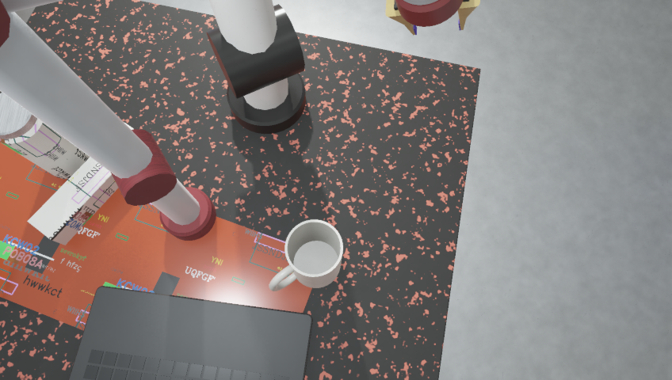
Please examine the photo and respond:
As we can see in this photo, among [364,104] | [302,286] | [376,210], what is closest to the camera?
[302,286]

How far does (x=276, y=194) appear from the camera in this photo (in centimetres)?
66.5

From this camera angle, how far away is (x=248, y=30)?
0.520 metres

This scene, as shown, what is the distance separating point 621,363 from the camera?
1298 mm

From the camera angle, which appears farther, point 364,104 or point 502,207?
point 502,207

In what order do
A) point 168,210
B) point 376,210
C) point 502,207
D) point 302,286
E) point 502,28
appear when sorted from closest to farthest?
point 168,210 < point 302,286 < point 376,210 < point 502,207 < point 502,28

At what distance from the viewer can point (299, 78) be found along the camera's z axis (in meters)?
0.694

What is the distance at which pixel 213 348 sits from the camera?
576 mm

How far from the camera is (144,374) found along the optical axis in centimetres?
56.3

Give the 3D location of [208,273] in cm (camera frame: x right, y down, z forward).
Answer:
(-18.1, 11.9, 62.1)

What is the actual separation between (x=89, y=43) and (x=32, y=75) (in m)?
0.554

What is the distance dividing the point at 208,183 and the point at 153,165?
0.225m

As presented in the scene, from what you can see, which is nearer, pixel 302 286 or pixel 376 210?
pixel 302 286

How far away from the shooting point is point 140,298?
0.596 m

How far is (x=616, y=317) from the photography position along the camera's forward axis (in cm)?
134.4

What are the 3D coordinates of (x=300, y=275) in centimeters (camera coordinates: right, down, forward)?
(-4.3, 10.3, 52.7)

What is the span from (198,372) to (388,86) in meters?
0.518

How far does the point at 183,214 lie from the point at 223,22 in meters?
0.249

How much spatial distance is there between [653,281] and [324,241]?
1288 mm

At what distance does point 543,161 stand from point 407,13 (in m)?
1.196

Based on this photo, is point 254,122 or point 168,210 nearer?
point 168,210

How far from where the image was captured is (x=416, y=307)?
0.612m

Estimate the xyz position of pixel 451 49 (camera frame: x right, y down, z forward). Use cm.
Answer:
(44.2, -53.9, 166.9)
